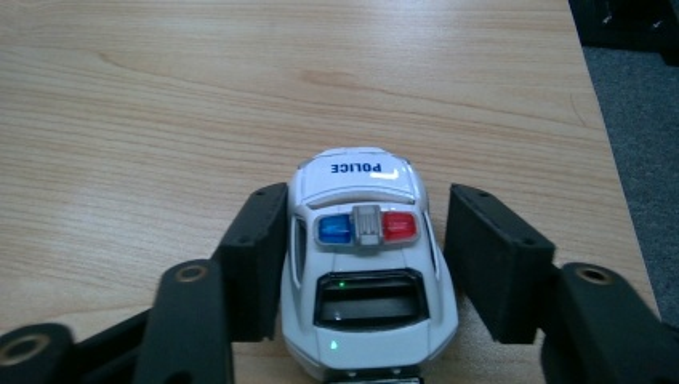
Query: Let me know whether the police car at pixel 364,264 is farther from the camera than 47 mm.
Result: Yes
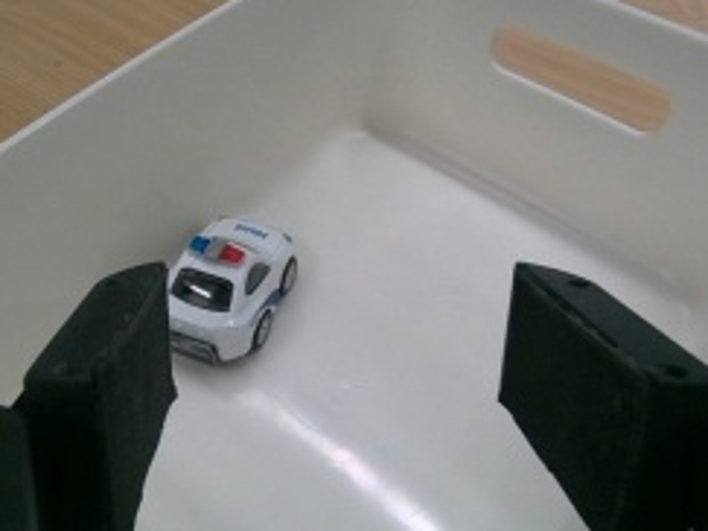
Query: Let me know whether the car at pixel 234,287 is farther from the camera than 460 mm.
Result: No
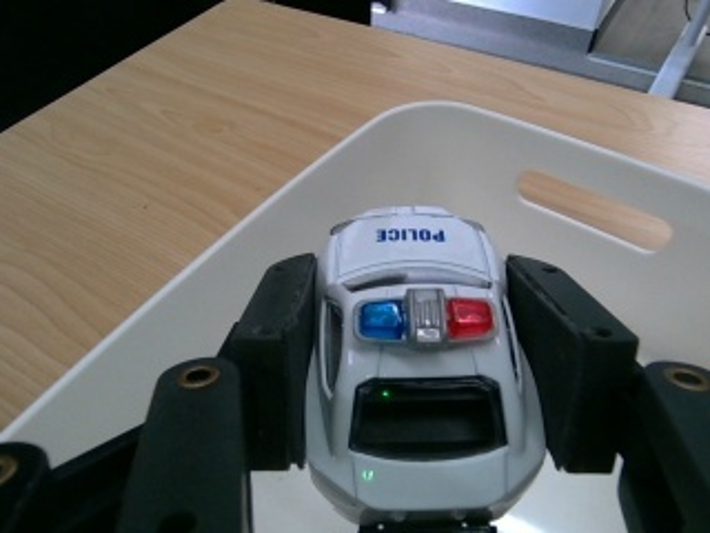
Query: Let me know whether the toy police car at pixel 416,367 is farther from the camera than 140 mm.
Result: No
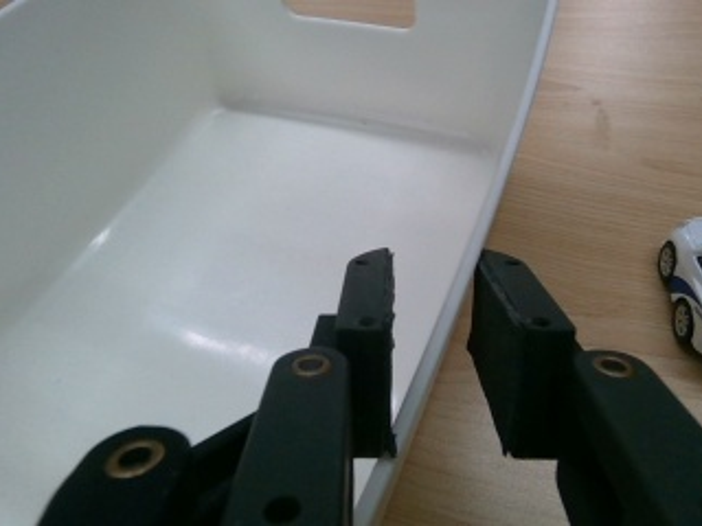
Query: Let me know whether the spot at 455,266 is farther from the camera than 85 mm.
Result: Yes
